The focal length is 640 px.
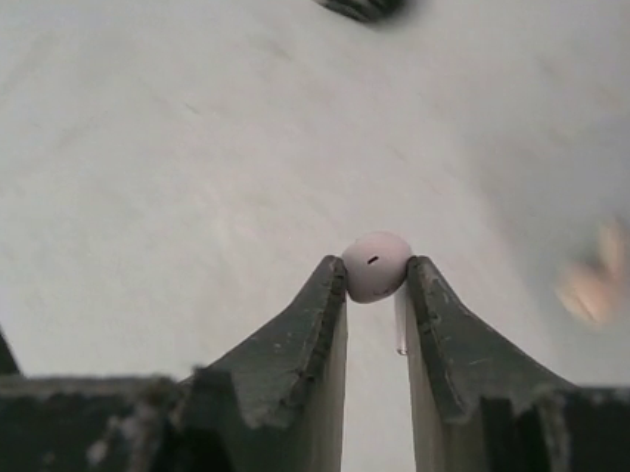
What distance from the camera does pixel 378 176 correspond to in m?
0.21

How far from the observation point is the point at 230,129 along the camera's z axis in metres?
0.22

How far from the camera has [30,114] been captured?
0.24m

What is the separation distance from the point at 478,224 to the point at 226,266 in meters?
0.09

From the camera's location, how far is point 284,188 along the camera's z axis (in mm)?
222

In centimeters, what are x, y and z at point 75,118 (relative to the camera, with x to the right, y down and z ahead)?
(-8.7, -4.3, 23.9)

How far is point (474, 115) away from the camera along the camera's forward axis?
0.20m

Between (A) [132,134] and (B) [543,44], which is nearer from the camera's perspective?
(B) [543,44]

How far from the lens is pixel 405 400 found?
0.22 metres

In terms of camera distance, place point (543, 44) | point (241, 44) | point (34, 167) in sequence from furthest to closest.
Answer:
1. point (34, 167)
2. point (241, 44)
3. point (543, 44)

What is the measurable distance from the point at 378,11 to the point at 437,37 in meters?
0.02

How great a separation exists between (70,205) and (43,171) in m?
0.02

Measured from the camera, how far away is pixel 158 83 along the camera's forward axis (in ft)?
0.75

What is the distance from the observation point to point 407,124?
0.21 metres

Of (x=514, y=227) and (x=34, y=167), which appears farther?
(x=34, y=167)

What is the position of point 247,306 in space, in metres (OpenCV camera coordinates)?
(-0.024, 0.025, 0.233)

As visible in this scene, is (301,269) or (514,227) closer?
(514,227)

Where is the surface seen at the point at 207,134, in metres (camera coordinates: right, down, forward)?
(-0.037, -0.036, 0.226)

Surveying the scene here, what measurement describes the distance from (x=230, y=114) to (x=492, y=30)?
9.3 centimetres

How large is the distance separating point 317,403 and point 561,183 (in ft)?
0.48

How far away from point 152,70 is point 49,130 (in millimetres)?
47

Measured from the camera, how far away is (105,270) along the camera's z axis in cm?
24.6

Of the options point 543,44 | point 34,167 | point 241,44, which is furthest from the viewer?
point 34,167
